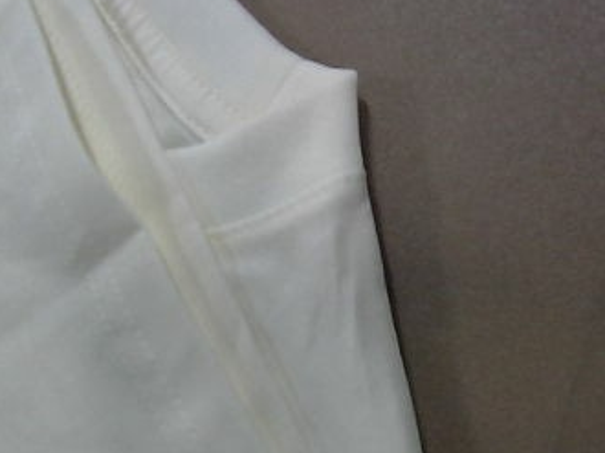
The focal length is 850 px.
depth of pixel x=259, y=321
Report lengths in inches.
7.1 in
Let me know the depth of pixel x=563, y=41. Report lengths in inches.
6.6 in
How much distance separates the camera from pixel x=195, y=156 (inches)?
7.6 in
Which is closer to where the photo was taken from, pixel x=536, y=162 or pixel x=55, y=65?
pixel x=536, y=162
So how far away from us is pixel x=266, y=391 in this picture (inches)?
6.9 in
Camera-to-pixel x=297, y=83 range (inches)?
7.3 in
Please give distance of pixel x=55, y=65 from pixel x=297, y=83. Report lengths in inches.
2.5 in
